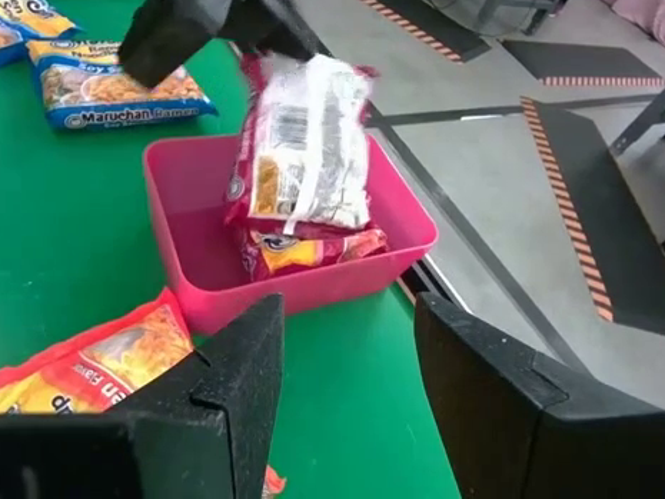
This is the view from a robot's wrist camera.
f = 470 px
Q: how far are the fingertips from the dark red noodle packet at (298,133) (mm)? Answer: 218 mm
Relative to the TCP, is the pink tray at (185,220) off to the right? Answer: no
How far should the end effector advance along its axis to be level with the pink tray at (185,220) (mm)? Answer: 246 mm
